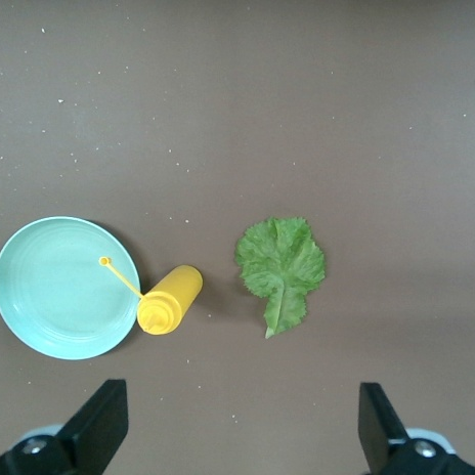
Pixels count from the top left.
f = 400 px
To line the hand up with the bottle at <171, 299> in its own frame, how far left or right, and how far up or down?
It's 3.6 in left and 0.9 in down in the gripper's frame.
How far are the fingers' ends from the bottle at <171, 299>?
The gap is 10.5 in.
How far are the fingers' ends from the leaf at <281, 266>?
The gap is 14.8 in.
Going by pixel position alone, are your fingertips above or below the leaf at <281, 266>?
In the picture, the fingertips are below the leaf at <281, 266>.
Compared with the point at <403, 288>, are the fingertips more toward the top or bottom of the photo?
The fingertips are closer to the bottom edge than the point at <403, 288>.
